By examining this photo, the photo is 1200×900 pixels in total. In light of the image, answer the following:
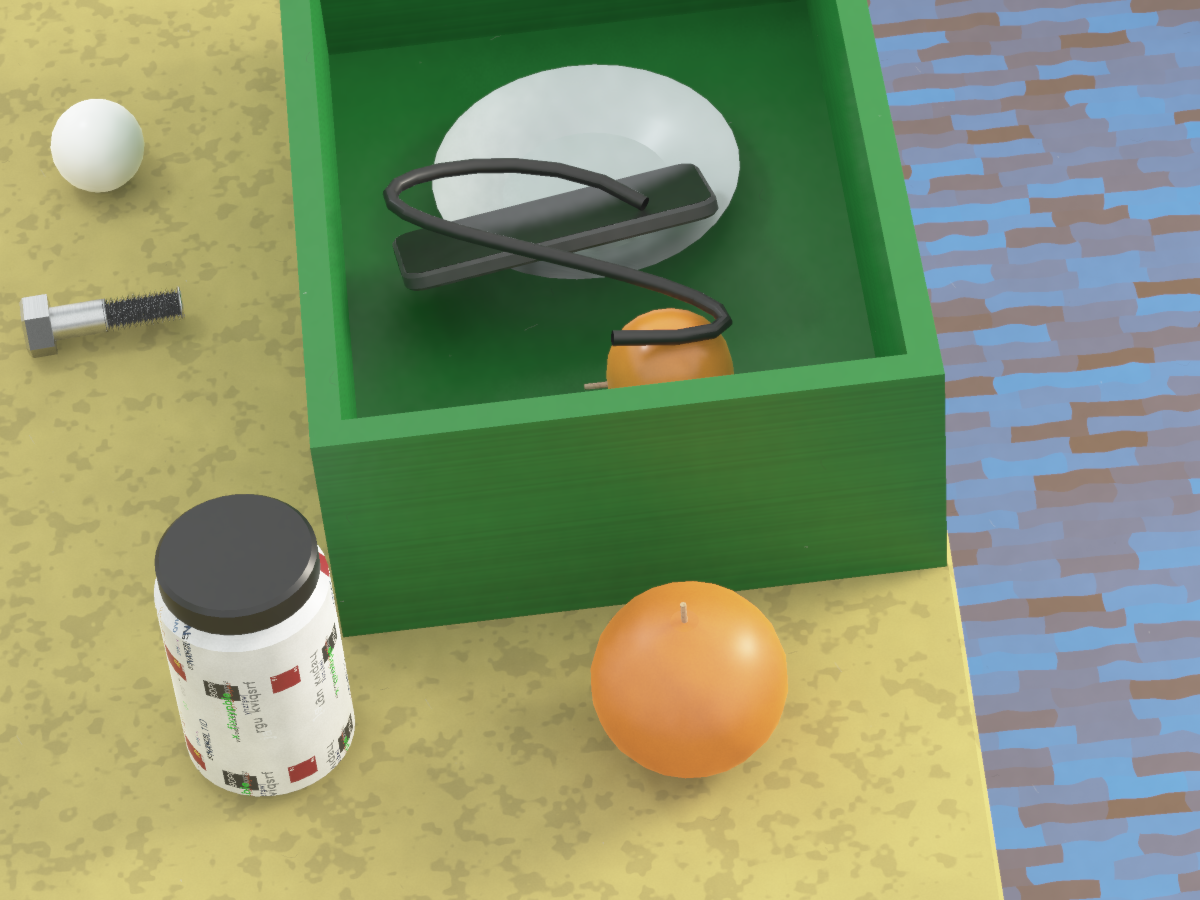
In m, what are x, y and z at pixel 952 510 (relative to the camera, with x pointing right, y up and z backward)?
(0.234, -0.040, -2.832)

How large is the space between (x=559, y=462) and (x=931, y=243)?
1.28 meters

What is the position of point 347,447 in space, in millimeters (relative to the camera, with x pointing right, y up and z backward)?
(-103, 1, -1738)

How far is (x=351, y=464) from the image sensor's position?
1.75m

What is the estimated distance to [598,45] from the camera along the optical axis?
2.06 meters

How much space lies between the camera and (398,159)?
2.02m

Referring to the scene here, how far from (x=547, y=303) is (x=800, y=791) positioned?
11.93 inches

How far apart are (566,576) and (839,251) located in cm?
24.0

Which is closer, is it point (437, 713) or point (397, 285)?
point (437, 713)

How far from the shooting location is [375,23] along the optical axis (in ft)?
6.75

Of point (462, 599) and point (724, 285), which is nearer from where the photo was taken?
point (462, 599)

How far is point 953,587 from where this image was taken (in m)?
1.82

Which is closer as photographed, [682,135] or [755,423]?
[755,423]

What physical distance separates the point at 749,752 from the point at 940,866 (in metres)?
0.09

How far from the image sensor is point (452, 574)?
1.80 meters

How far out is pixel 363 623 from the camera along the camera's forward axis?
1819 mm

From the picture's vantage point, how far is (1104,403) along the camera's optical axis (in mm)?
2888
